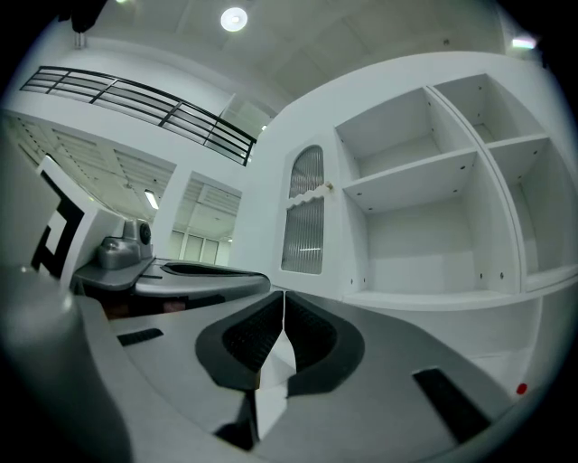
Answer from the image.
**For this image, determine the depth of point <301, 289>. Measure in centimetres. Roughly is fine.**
39 centimetres

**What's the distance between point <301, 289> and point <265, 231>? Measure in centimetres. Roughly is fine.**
79 centimetres

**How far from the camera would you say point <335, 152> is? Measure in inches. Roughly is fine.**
17 inches

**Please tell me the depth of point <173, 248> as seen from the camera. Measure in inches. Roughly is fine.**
180 inches

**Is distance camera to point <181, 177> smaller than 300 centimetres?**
yes

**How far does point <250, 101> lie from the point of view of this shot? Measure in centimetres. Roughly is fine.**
255 centimetres

